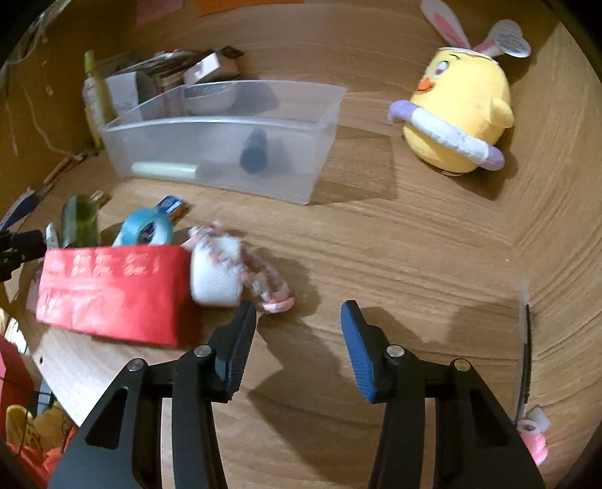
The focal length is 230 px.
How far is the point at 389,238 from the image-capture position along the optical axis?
0.576ft

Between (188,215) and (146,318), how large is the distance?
113mm

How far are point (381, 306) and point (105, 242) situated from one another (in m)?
0.243

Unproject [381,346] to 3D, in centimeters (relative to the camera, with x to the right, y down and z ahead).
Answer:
(3.1, 3.5, 7.6)

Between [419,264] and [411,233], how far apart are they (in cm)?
3.2

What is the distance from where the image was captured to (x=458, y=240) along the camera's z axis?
0.177m

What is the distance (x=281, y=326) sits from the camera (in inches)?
5.11

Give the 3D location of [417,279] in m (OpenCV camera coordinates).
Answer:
(0.087, 0.021, 0.151)

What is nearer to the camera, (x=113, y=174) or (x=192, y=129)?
(x=192, y=129)

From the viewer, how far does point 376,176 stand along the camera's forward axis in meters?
0.230

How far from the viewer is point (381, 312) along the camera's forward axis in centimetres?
13.6

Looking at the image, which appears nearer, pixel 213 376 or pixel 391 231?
pixel 213 376

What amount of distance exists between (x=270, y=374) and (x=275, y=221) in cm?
11.5

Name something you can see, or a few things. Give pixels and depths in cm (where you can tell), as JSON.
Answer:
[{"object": "white roll", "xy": [216, 269], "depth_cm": 10.8}, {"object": "yellow plush", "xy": [459, 113], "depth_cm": 16.5}, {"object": "green bottle", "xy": [79, 222]}, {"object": "pink-white cord", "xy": [269, 290]}, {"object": "pale stick", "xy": [164, 169], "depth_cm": 20.9}, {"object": "blue tape ring", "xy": [145, 228]}]

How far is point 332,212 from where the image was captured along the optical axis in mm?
192

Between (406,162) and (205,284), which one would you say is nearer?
(205,284)

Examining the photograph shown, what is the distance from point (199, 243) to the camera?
119 millimetres

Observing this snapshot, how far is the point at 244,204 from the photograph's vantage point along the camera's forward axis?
0.197 metres
